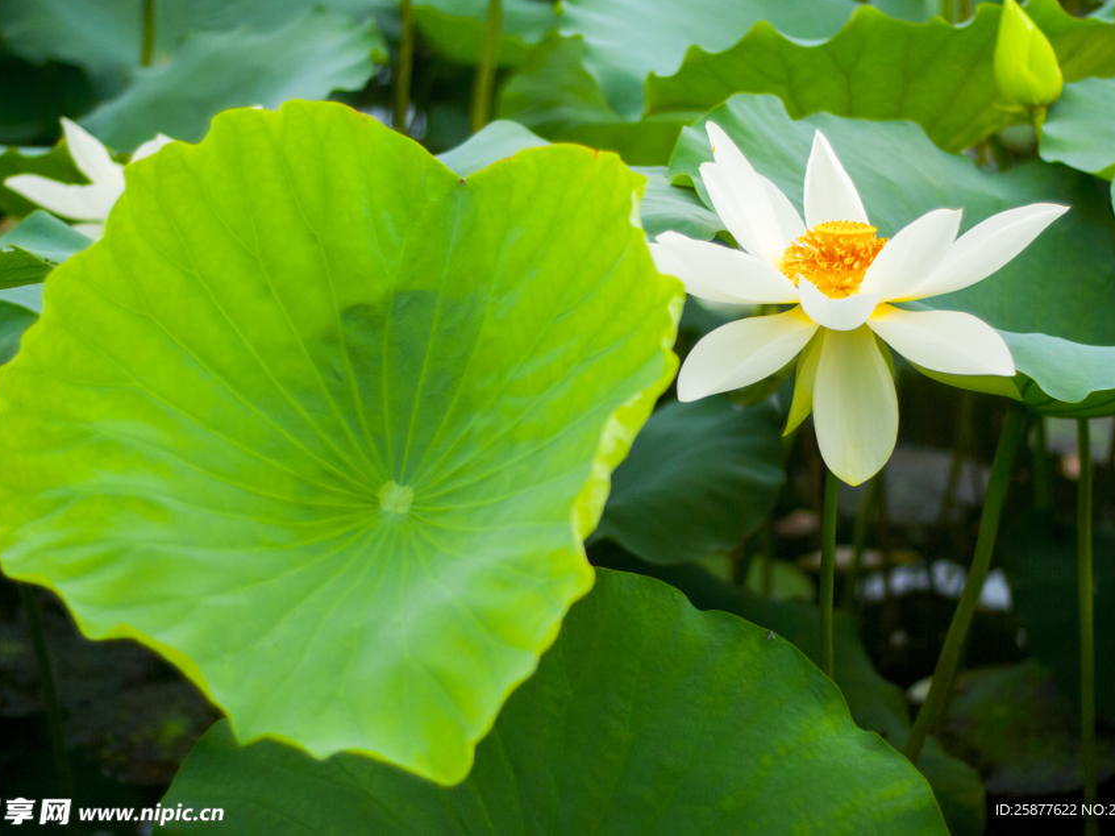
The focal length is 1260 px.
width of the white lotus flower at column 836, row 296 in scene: 18 centimeters
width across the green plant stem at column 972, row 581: 1 centimeter
